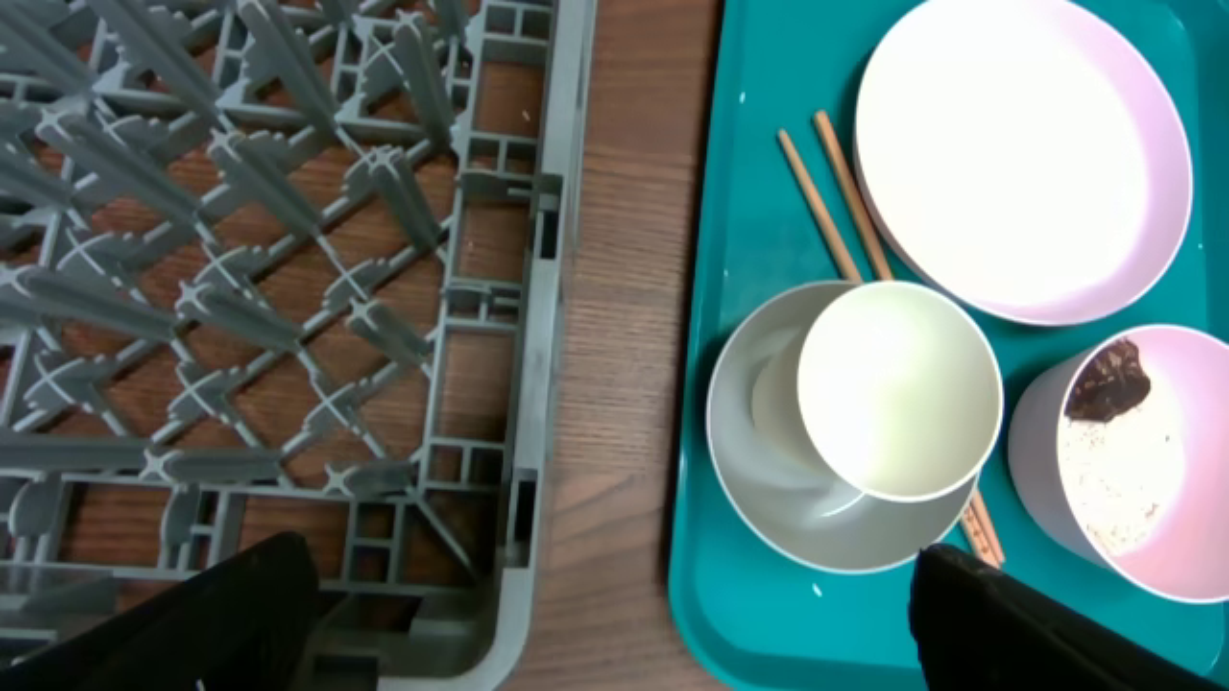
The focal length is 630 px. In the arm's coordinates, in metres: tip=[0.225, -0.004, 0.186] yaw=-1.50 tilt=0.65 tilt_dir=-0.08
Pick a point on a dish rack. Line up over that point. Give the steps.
Dish rack: pixel (139, 104)
Going straight down, the gripper lands at: (561, 497)
Offset right in the image ~ -0.195 m
Offset up in the image ~ 0.170 m
Image right, in the arm's axes = (cos(yaw), sin(yaw)) = (cos(-1.50), sin(-1.50)) = (0.071, -0.997)
Image up, in the arm's axes = (-sin(yaw), cos(yaw)) = (0.997, 0.071)
Move = offset right * image right + offset up * image up = -0.195 * (0.071, -0.997) + 0.170 * (0.997, 0.071) = (0.156, 0.206) m
Target = tip + move = (0.225, -0.004) + (0.156, 0.206) = (0.381, 0.202) m
Distance to move = sqrt(0.156**2 + 0.206**2) = 0.258 m
Lined up before moving (within 0.02 m)? 0.258 >= 0.02, so no
